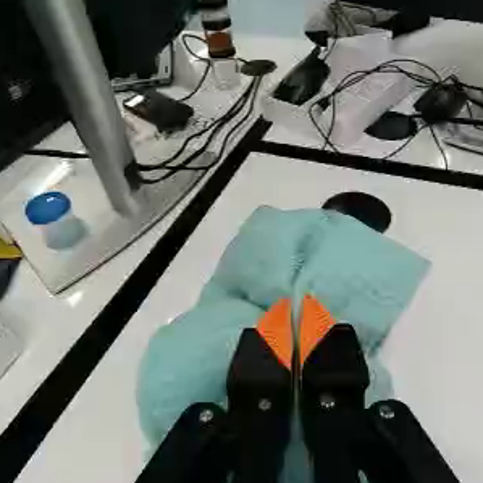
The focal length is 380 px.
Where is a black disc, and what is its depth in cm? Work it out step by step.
Pixel: (359, 205)
Edge pixels: (332, 195), (390, 220)
Size in the image = √((390 - 332)² + (220 - 195)²) = 63 px
Actual size ≈ 8.2 cm
Distance from the camera = focal length · actual size / size in the image = 380 · 8.2 / 63 = 49.5 cm
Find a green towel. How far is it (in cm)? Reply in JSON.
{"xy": [283, 254], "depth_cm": 21.1}
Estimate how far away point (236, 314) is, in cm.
19.6
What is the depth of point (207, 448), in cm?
11.5
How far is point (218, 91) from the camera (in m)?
0.817
